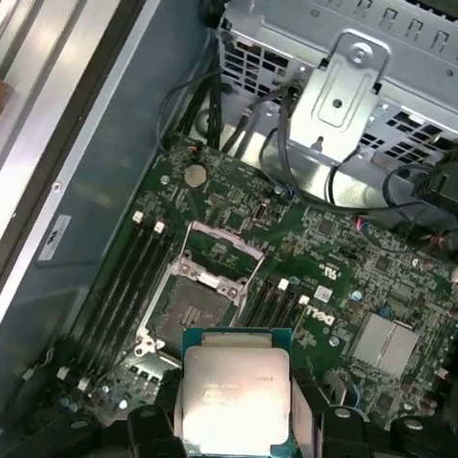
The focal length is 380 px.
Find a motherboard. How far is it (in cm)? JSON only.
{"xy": [218, 247], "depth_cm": 33.4}
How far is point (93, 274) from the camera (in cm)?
33.0
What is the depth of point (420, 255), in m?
0.323
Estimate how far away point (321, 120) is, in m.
0.254
